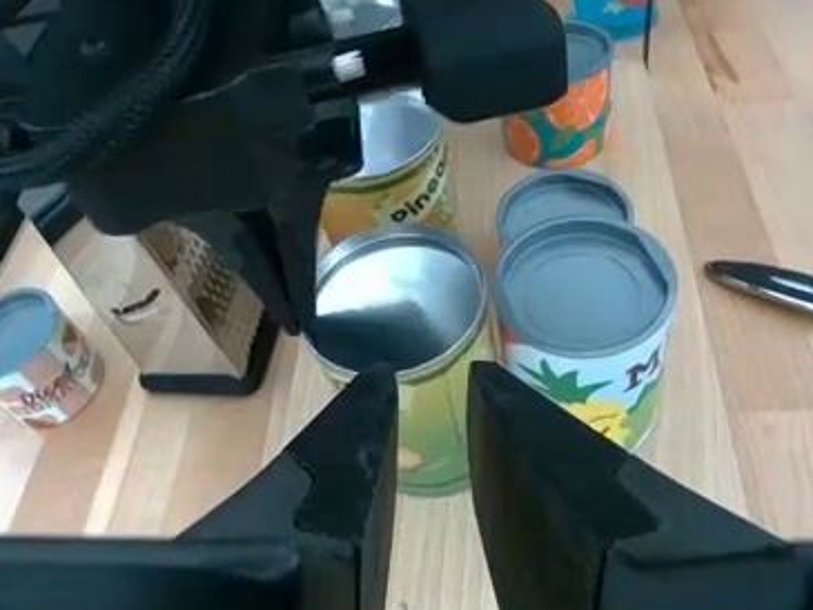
Prompt: Is the small can near column 25, row 355 left or right of the fingertips from this viewpoint?
[a] right
[b] left
Response: b

Prompt: which way would the orange can near column 555, row 136 have to go, left or right, to be in the middle of the frame horizontally?
[a] right
[b] left
Response: b

Prompt: Determine whether the small can near column 25, row 355 is down or up from the orange can near column 555, row 136 in the image.
[a] down
[b] up
Response: a

Prompt: Will the fingertips go beyond the orange can near column 555, row 136 if the gripper is pushed forward 63 cm?
[a] Yes
[b] No
Response: a

